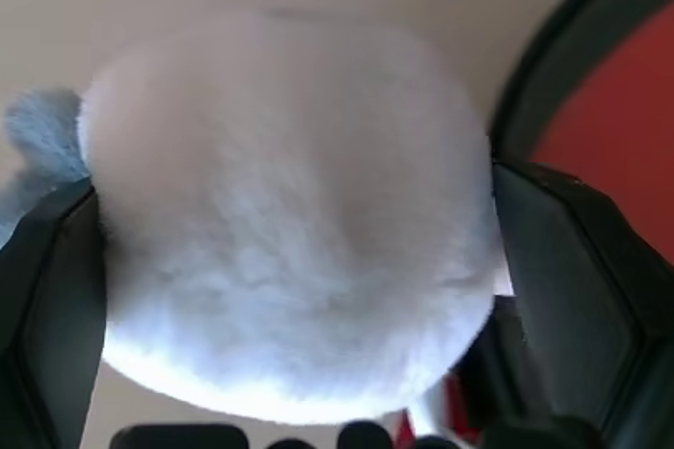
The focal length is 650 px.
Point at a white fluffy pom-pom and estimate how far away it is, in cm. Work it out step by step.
Position in the image: (290, 214)
Endpoints: (207, 407), (273, 12)
Size in the image = √((273 - 207)² + (407 - 12)²) = 400 px
Real size ≈ 7.3 cm
Distance from the camera = focal length · real size / size in the image = 650 · 7.3 / 400 = 11.9 cm
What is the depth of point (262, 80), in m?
0.115
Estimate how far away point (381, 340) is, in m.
0.110
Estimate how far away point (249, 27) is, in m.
0.119
